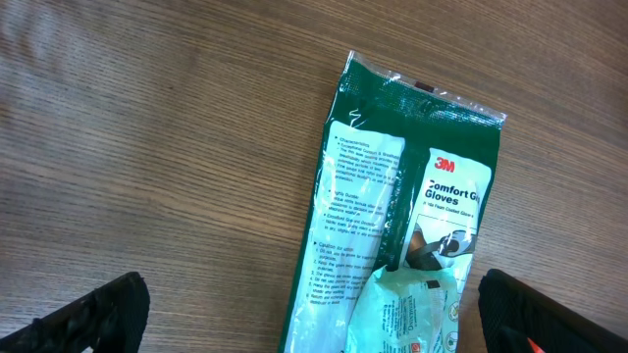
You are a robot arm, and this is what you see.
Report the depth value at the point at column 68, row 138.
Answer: The point at column 68, row 138 sits about 17.3 centimeters away.
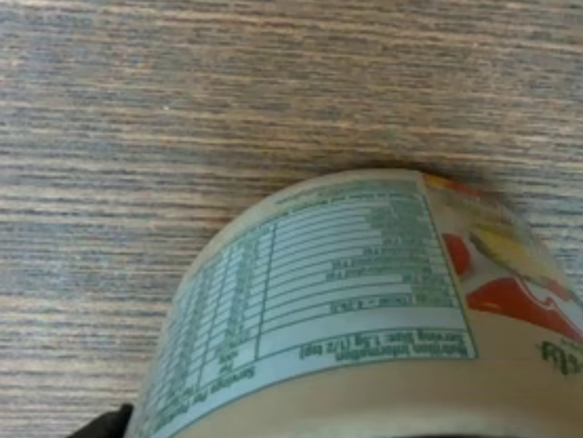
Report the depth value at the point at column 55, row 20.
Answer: The point at column 55, row 20 sits about 9.9 centimeters away.
